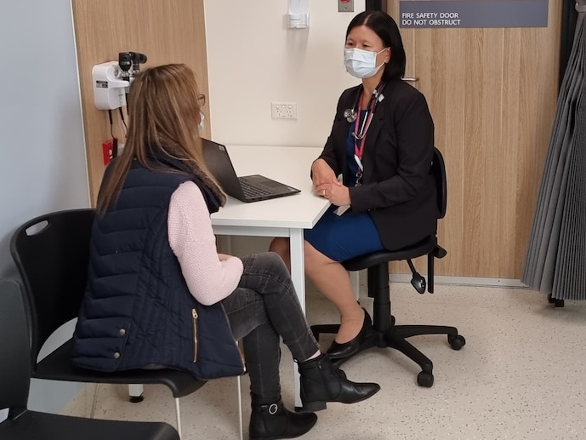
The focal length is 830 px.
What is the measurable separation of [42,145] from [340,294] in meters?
1.16

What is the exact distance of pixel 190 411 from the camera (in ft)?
9.28

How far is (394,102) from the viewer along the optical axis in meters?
2.87

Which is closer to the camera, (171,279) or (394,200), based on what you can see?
(171,279)

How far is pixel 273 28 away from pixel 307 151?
58cm

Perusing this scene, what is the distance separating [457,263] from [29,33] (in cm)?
227

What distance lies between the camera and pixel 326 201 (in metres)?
2.77

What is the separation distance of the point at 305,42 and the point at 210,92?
52 cm

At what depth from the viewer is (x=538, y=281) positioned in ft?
11.4

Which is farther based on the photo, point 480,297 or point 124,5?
point 480,297

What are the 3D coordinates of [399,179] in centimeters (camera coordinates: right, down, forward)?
(36, -14, 282)

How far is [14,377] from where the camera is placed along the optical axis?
1903 millimetres

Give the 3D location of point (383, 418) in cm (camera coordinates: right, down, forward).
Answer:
(30, 66, 275)

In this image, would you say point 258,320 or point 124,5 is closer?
point 258,320

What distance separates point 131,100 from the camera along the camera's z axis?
2.17 metres

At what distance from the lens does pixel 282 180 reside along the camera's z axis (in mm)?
3095

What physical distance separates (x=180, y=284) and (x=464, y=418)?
1159 millimetres

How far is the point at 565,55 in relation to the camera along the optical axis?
3.46m

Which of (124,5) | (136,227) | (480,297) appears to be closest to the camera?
(136,227)

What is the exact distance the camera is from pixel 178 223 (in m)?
2.05

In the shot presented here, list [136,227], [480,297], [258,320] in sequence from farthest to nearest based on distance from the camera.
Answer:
[480,297]
[258,320]
[136,227]

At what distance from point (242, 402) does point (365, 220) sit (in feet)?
2.50

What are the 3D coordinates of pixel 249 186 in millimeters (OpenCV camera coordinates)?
(-152, -116, 2900)
